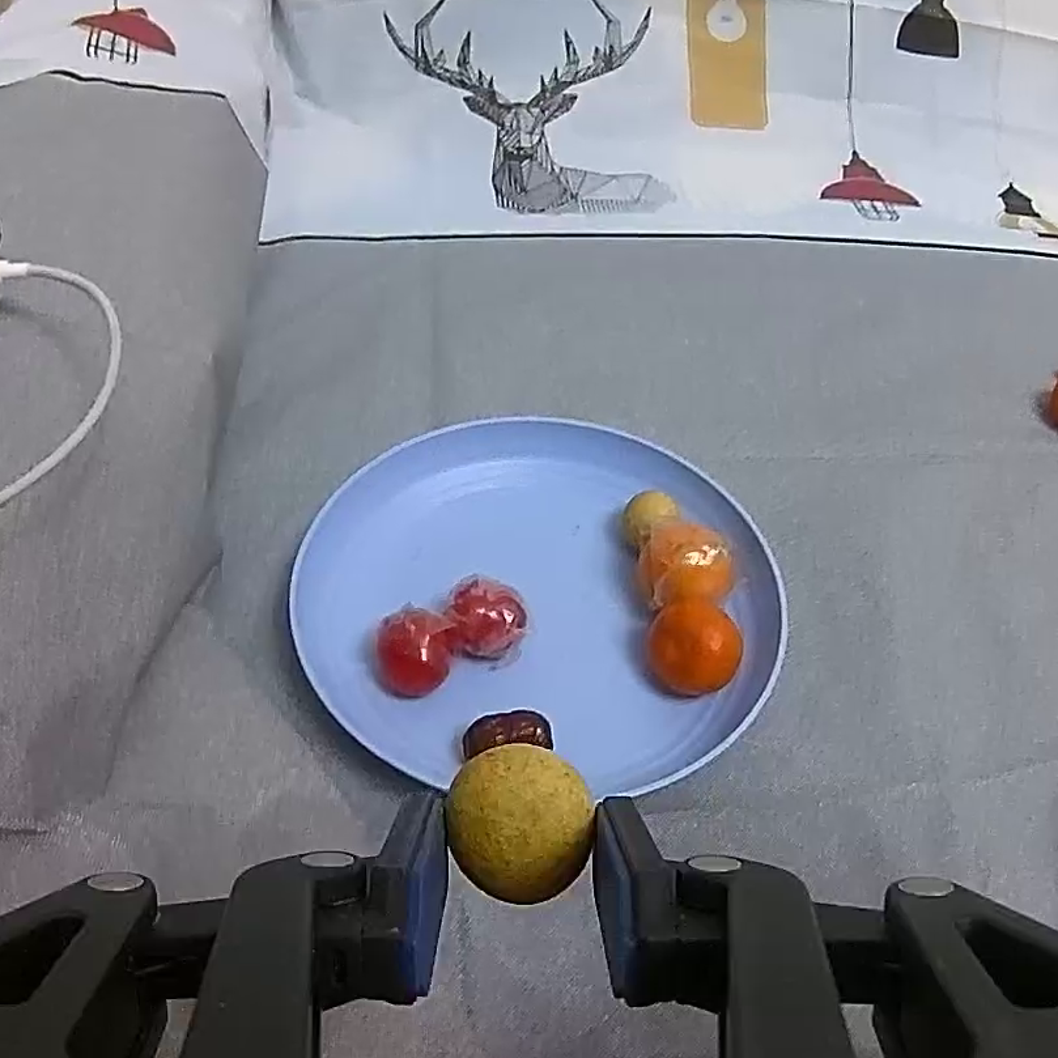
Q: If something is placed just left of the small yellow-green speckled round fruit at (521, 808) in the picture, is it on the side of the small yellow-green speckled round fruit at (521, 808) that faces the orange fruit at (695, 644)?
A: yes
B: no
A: B
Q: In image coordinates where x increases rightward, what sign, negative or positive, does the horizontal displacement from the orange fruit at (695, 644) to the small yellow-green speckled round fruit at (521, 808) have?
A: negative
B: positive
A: A
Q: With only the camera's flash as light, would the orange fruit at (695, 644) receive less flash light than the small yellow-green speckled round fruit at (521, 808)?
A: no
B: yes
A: B
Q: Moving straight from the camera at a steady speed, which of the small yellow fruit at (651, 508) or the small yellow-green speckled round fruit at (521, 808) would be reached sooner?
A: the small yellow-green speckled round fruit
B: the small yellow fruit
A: A
